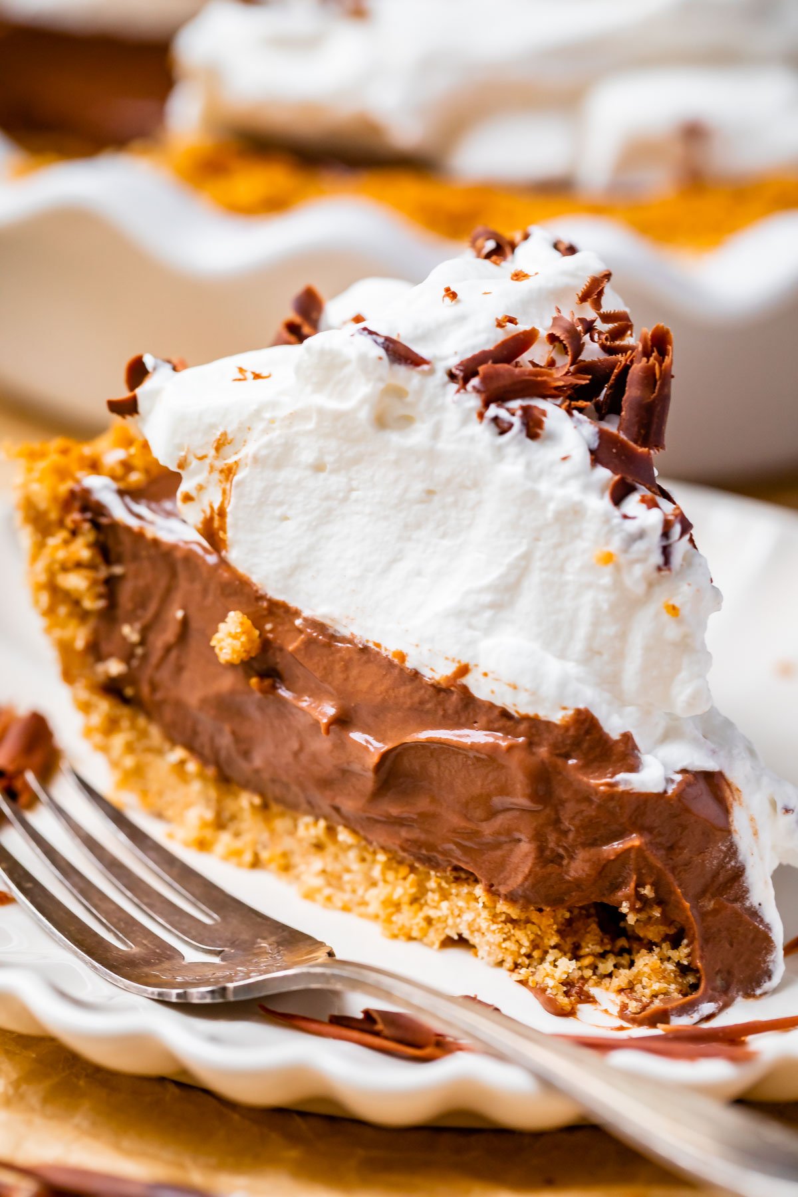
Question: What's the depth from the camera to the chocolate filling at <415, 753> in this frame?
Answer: Maybe 27.0 cm.

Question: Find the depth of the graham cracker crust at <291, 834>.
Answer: Maybe 29.4 cm.

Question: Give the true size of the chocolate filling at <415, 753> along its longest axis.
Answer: I'd put the chocolate filling at <415, 753> at 10.8 cm.

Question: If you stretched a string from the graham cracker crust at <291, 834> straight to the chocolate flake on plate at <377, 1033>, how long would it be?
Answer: About 5.3 cm.

